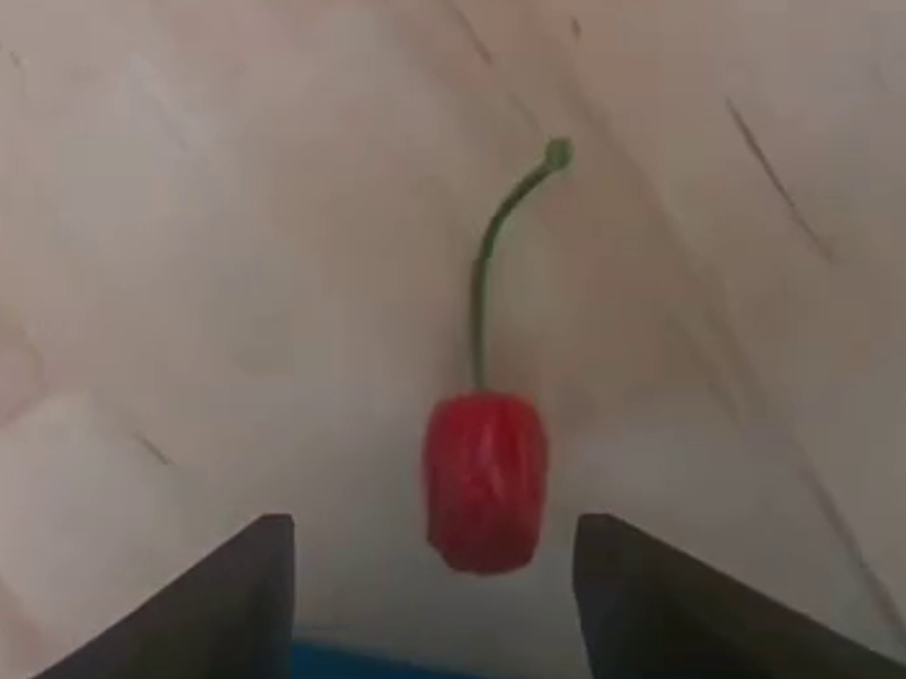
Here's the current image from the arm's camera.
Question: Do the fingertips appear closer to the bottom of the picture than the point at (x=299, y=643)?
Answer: no

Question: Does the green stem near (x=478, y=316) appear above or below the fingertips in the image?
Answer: above

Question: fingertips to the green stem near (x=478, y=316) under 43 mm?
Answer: yes

